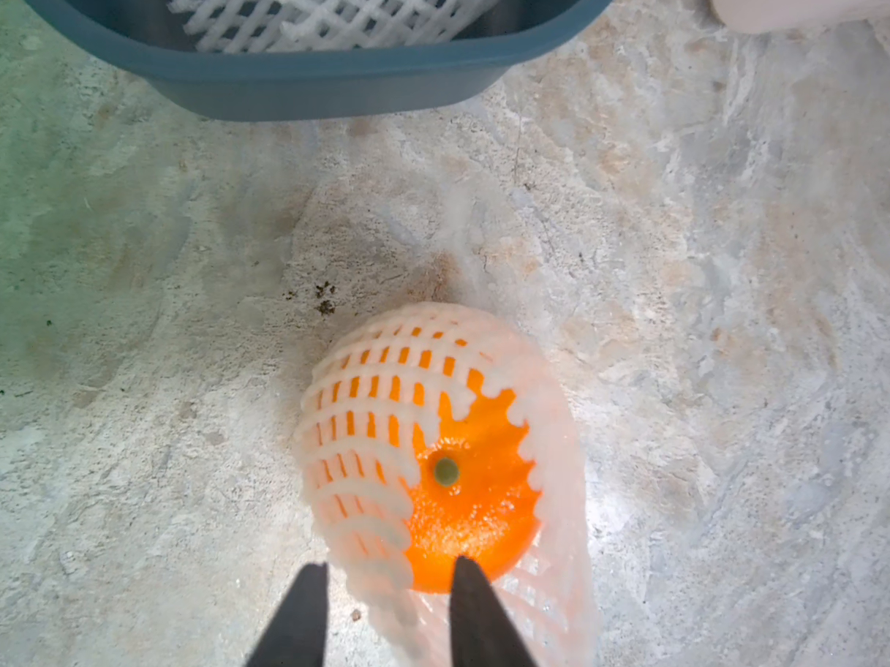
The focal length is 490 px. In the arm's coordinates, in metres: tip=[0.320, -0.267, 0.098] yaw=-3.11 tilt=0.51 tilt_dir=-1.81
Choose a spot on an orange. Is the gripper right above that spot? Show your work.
Orange: pixel (476, 499)
Going straight down, the gripper lands at: (379, 524)
Offset right in the picture ≈ 0.023 m
Offset up in the picture ≈ 0.004 m
Picture right, in the arm's axes = (cos(yaw), sin(yaw)) = (cos(-3.11), sin(-3.11)) = (-1.000, -0.032)
Picture up, in the arm's axes = (-sin(yaw), cos(yaw)) = (0.032, -1.000)
Move = offset right × picture right + offset up × picture up = 0.023 × (-1.000, -0.032) + 0.004 × (0.032, -1.000) = (-0.023, -0.005) m
Target = tip + move = (0.320, -0.267) + (-0.023, -0.005) = (0.297, -0.272) m
Distance to move = √((-0.023)² + (-0.005)²) = 0.024 m
Lined up (within 0.02 m)? 0.024 ≥ 0.02, so no
